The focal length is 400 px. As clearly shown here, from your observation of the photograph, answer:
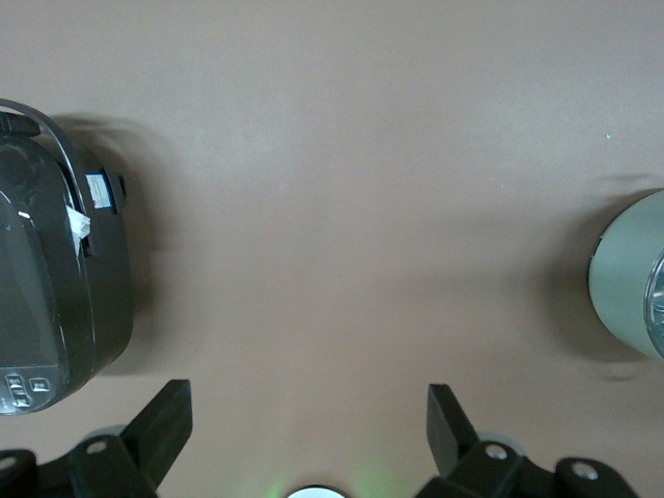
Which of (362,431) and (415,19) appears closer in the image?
(415,19)

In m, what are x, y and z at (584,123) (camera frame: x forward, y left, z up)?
(0.571, -0.357, 0.186)

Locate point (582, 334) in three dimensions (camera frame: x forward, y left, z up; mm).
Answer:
(630, -391, -128)

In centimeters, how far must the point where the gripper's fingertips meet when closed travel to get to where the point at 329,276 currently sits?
46.6

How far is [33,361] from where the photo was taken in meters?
0.473

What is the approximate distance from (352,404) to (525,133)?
50.0cm

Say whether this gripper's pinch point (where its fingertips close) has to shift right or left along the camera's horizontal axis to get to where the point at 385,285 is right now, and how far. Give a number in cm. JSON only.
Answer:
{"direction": "right", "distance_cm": 8.8}

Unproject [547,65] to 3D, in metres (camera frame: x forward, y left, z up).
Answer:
(0.558, -0.297, 0.263)

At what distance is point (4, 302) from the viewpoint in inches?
17.97

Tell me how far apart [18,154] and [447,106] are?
0.546 meters

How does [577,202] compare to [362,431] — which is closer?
[577,202]

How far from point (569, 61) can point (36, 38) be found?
76.0 centimetres

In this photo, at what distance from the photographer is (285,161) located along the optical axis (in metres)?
0.598

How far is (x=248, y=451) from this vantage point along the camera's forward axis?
0.697 meters

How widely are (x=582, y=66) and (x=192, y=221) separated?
60.8 cm

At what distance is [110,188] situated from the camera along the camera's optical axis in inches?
21.91

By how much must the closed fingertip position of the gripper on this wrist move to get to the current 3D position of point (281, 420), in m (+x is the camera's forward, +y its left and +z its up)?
(0.518, 0.081, -0.223)

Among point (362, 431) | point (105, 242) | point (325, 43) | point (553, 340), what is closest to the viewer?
point (105, 242)

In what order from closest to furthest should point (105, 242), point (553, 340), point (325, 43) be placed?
point (105, 242) < point (325, 43) < point (553, 340)

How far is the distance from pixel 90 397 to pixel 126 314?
220 mm

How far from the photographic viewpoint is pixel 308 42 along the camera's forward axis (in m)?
0.565

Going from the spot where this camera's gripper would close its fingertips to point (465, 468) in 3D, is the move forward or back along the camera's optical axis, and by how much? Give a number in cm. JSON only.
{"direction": "back", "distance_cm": 6.3}

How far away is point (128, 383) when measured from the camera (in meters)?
0.681

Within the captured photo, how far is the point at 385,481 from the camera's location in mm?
697

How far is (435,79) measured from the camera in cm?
56.8

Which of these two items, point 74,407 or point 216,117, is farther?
point 74,407

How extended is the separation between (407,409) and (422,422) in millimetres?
36
